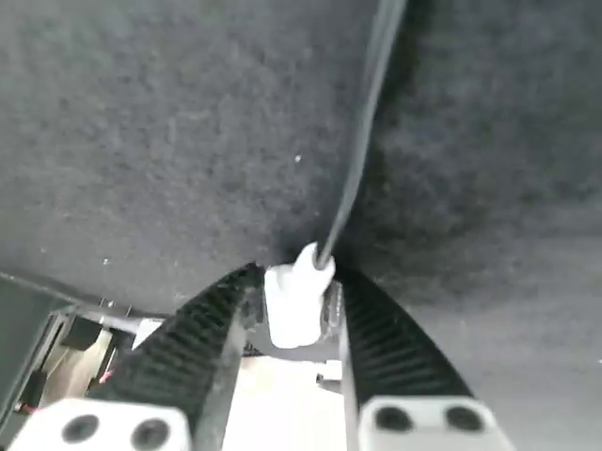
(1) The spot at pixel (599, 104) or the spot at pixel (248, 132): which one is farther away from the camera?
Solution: The spot at pixel (248, 132)
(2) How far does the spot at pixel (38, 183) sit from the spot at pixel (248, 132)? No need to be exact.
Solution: 0.07 m
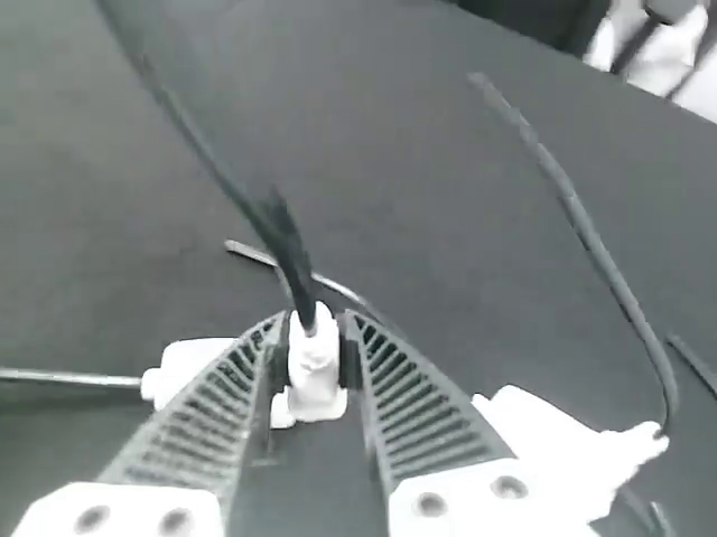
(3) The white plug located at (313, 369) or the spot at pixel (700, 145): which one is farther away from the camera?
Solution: The spot at pixel (700, 145)
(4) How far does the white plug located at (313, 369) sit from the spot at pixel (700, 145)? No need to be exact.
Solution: 0.35 m
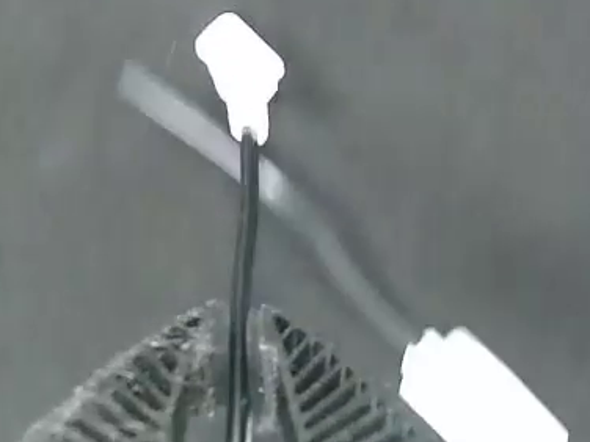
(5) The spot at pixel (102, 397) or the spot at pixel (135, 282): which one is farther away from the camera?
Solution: The spot at pixel (135, 282)
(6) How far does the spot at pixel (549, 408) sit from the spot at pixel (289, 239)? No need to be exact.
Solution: 0.11 m
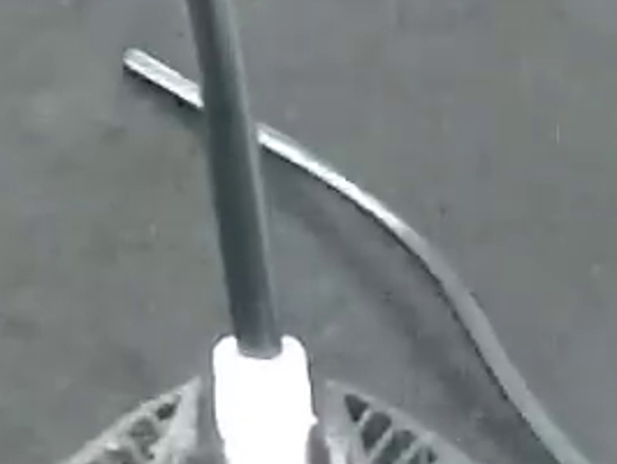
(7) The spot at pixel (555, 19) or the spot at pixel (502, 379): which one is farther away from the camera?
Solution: The spot at pixel (555, 19)
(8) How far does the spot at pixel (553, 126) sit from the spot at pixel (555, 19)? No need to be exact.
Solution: 0.03 m
